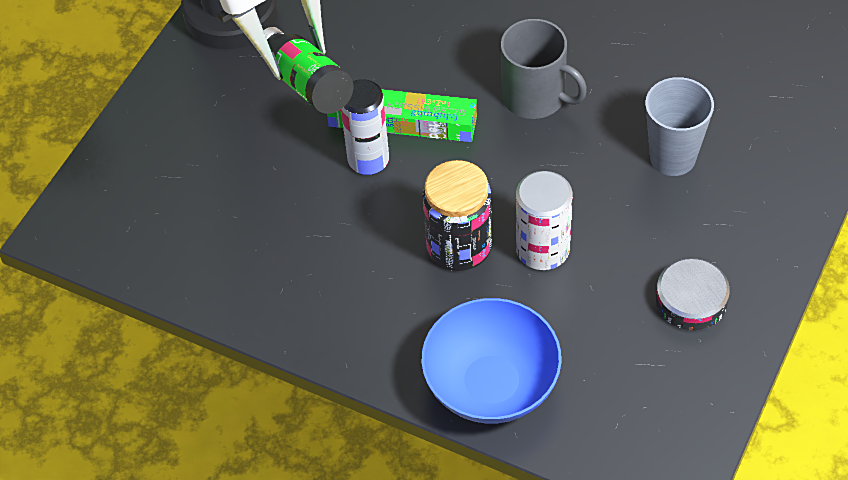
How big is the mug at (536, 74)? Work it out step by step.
Actual size ≈ 12.5 cm
Edges: (516, 23), (552, 113)
Size in pixels = √((552 - 516)² + (113 - 23)²) = 97 px
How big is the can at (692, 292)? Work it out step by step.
Actual size ≈ 8.9 cm
Edges: (685, 329), (699, 259)
Size in pixels = √((699 - 685)² + (329 - 259)²) = 71 px
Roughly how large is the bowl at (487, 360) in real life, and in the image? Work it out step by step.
Actual size ≈ 15.9 cm
Edges: (422, 360), (560, 360)
Size in pixels = 560 - 422 = 138 px
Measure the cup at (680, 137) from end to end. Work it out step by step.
Actual size ≈ 12.3 cm
Edges: (680, 77), (680, 174)
Size in pixels = 174 - 77 = 97 px
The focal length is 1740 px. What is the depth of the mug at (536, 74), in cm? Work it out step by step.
Depth = focal length × actual size / size in pixels = 1740 × 12.5 / 97 = 224.2 cm
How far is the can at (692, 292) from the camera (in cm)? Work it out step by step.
Depth = focal length × actual size / size in pixels = 1740 × 8.9 / 71 = 218.1 cm
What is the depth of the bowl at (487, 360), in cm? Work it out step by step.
Depth = focal length × actual size / size in pixels = 1740 × 15.9 / 138 = 200.5 cm
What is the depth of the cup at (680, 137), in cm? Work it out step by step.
Depth = focal length × actual size / size in pixels = 1740 × 12.3 / 97 = 220.6 cm
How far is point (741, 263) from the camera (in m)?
2.109
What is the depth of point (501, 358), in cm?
204.5
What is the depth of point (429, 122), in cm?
221.0
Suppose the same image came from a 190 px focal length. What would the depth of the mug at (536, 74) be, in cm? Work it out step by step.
Depth = focal length × actual size / size in pixels = 190 × 12.5 / 97 = 24.5 cm
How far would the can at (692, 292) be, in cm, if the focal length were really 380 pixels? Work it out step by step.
Depth = focal length × actual size / size in pixels = 380 × 8.9 / 71 = 47.6 cm
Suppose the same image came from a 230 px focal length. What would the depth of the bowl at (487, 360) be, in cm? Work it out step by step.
Depth = focal length × actual size / size in pixels = 230 × 15.9 / 138 = 26.5 cm
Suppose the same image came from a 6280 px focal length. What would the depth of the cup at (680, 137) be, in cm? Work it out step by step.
Depth = focal length × actual size / size in pixels = 6280 × 12.3 / 97 = 796.3 cm
